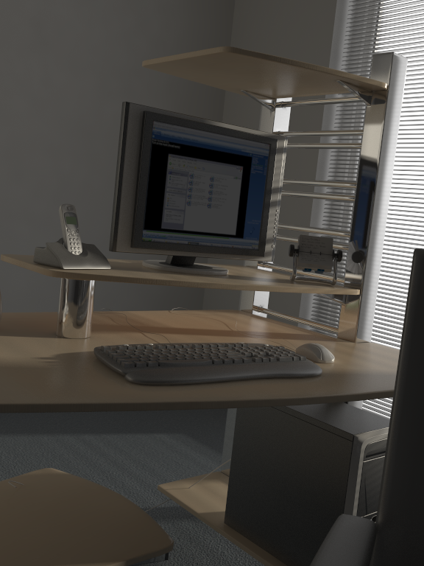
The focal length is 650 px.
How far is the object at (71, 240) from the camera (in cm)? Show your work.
Edges: (34, 261), (109, 262)
True span ~ 18.4 cm
Span in the image = sqrt((109 - 34)**2 + (262 - 261)**2) = 75 px
Depth = focal length * true span / span in the image = 650 * 18.4 / 75 = 159.5 cm
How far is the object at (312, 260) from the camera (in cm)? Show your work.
Edges: (289, 255), (342, 255)
True span ~ 15.7 cm
Span in the image = 342 - 289 = 53 px
Depth = focal length * true span / span in the image = 650 * 15.7 / 53 = 192.5 cm
